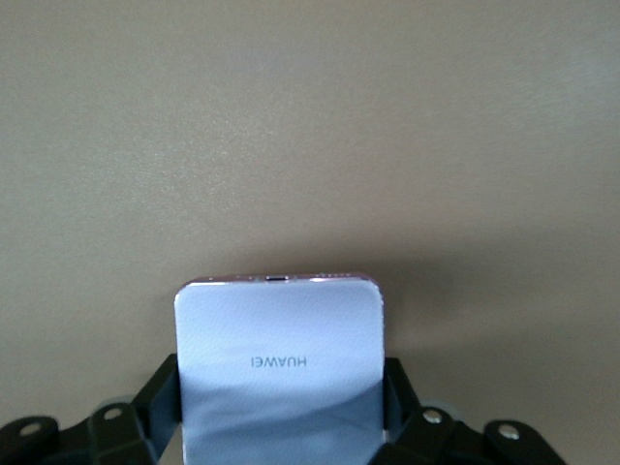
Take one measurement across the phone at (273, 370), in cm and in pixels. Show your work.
Physical span ≈ 7.5 cm
Opposite edges: (179, 373), (382, 368)
Span in pixels = √((382 − 179)² + (373 − 368)²) = 203 px
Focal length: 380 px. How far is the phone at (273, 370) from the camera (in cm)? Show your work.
Distance = focal length × physical span ÷ span in pixels = 380 × 7.5 ÷ 203 = 14.0 cm
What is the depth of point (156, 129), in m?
0.157
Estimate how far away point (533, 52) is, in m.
0.160
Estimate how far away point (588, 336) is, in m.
0.166
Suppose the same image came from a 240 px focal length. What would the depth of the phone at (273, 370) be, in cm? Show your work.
Distance = focal length × physical span ÷ span in pixels = 240 × 7.5 ÷ 203 = 8.9 cm
